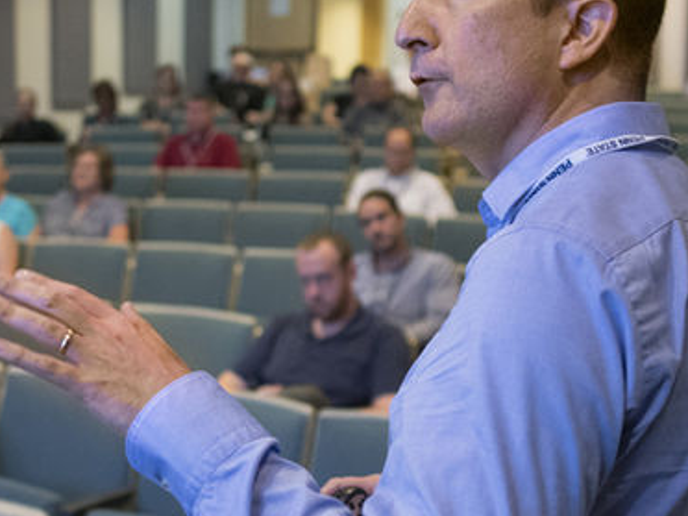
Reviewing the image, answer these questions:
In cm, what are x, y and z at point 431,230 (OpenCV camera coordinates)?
(43, -13, 530)

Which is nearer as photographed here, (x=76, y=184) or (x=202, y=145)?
(x=76, y=184)

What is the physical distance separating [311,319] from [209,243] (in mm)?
2027

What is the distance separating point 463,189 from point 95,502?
3.90 meters

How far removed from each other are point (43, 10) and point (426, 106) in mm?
11803

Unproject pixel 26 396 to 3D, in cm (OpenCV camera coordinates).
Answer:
(-93, 41, 317)

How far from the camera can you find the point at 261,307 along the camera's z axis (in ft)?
14.6

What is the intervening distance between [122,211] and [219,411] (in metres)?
5.11

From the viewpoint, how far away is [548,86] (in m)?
0.80

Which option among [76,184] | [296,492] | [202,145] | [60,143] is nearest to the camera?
[296,492]

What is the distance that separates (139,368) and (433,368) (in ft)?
0.68

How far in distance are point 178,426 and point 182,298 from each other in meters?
3.90

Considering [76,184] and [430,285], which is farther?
[76,184]

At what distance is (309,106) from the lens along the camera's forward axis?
12.1m

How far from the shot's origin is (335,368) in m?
3.57

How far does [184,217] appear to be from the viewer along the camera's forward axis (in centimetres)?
566

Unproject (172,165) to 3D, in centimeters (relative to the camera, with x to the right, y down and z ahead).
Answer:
(-115, -62, 734)

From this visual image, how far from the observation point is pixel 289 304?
4403 millimetres

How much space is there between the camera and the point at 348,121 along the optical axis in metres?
9.16

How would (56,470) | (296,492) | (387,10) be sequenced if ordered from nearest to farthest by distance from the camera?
(296,492), (56,470), (387,10)

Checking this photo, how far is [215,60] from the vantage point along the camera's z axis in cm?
1520

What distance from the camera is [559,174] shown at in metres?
0.78

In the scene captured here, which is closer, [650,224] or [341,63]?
[650,224]
